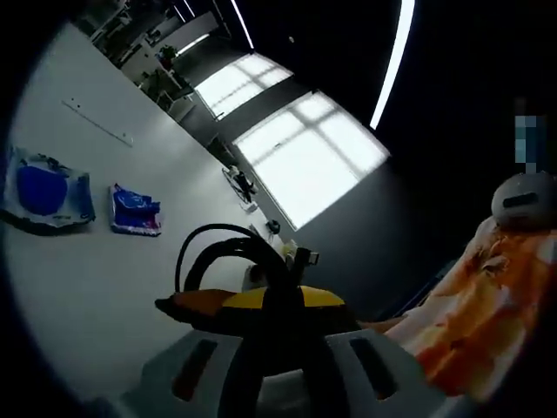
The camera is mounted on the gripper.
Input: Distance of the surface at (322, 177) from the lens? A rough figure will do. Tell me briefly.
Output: Around 2.5 m.
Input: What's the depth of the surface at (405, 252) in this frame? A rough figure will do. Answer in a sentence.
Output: I'd estimate 2.0 m.
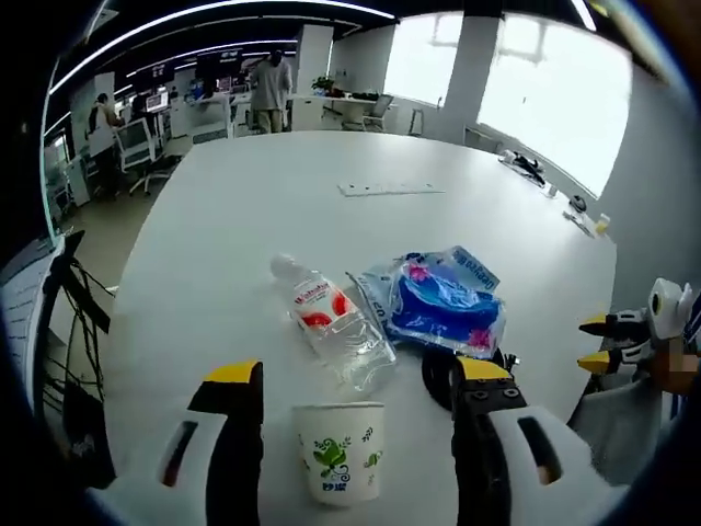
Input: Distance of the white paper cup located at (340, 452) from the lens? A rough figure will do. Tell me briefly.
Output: Around 0.1 m.
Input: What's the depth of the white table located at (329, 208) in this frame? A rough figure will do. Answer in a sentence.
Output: I'd estimate 0.4 m.
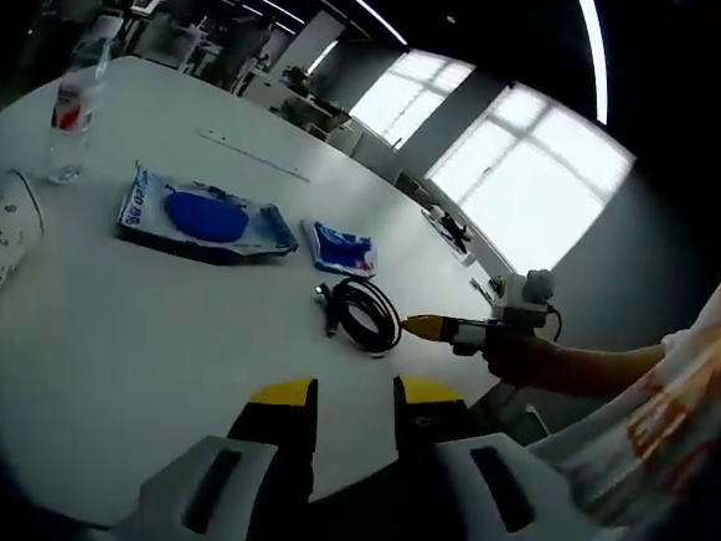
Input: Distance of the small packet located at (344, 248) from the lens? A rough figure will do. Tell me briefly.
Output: Around 0.4 m.
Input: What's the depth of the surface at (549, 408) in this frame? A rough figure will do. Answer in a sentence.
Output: I'd estimate 1.5 m.
